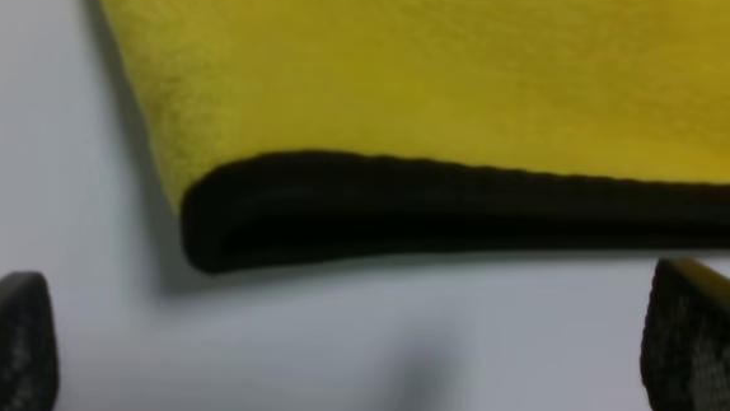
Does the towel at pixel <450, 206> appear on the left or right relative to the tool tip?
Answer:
Right
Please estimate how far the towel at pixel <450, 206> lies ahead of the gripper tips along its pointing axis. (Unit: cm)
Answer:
Approximately 2.7 centimetres
